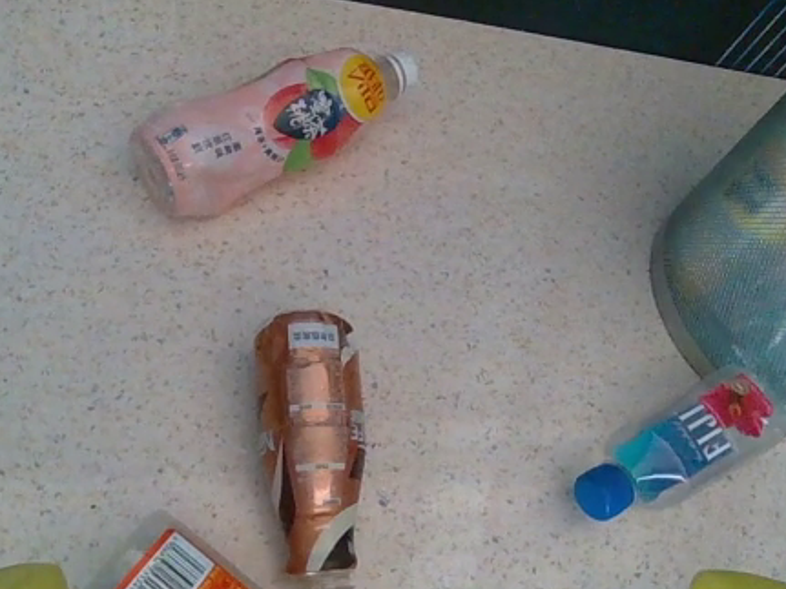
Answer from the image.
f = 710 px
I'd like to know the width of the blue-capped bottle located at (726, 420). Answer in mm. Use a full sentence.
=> Width-wise, the blue-capped bottle located at (726, 420) comes in at 48 millimetres.
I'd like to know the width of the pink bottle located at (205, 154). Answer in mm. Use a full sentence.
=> Width-wise, the pink bottle located at (205, 154) comes in at 61 millimetres.
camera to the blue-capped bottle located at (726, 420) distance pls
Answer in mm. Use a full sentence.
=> Measured from the camera, the blue-capped bottle located at (726, 420) is 442 millimetres away.
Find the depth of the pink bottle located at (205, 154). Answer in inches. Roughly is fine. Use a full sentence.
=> The distance from the camera to the pink bottle located at (205, 154) is 17 inches.
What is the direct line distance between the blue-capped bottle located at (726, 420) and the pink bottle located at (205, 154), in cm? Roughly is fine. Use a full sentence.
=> The blue-capped bottle located at (726, 420) and the pink bottle located at (205, 154) sit about 36 centimetres from each other.
